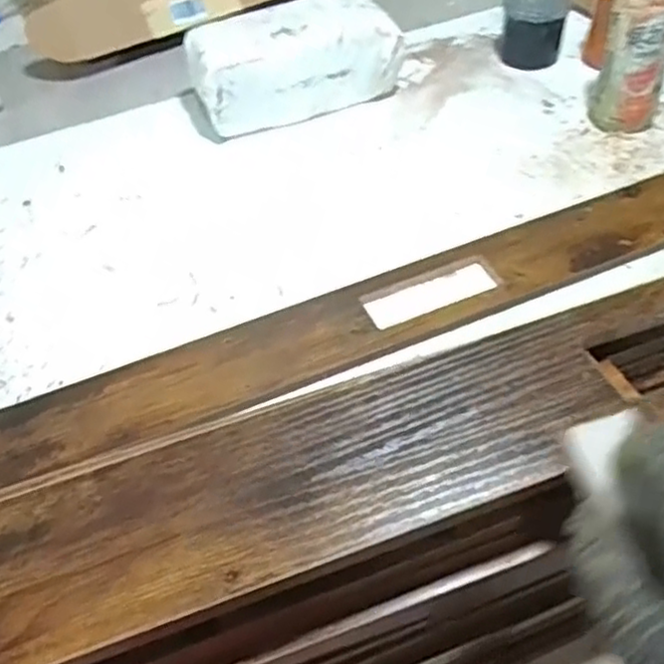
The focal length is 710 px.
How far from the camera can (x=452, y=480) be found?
0.315 metres

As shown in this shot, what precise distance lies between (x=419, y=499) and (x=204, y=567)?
0.096m

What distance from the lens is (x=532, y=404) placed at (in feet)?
1.116

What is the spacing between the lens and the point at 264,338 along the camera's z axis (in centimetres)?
63.0

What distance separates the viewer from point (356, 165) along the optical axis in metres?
0.815

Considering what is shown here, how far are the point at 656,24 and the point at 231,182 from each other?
0.476 meters

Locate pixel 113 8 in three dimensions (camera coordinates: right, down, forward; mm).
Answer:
(-304, -450, 986)

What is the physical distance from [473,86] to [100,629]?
2.697 feet

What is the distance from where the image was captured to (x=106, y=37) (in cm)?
99.2

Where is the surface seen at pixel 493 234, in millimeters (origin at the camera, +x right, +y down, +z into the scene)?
(160, -97, 710)

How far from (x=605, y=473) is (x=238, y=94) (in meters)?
0.653

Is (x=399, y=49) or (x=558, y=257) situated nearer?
(x=558, y=257)

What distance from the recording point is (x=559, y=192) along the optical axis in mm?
754

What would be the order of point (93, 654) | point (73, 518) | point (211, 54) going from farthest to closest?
1. point (211, 54)
2. point (73, 518)
3. point (93, 654)

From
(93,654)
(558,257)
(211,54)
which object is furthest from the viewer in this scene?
(211,54)

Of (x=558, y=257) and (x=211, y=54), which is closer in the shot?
(x=558, y=257)

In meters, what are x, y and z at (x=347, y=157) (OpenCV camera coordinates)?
(0.018, -0.203, 0.829)

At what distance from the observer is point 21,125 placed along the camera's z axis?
0.951m

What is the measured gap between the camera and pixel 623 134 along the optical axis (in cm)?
82.6

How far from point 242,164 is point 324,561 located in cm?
62.2

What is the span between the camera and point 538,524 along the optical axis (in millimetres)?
332

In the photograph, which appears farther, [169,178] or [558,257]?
[169,178]

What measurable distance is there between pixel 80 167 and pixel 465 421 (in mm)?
677
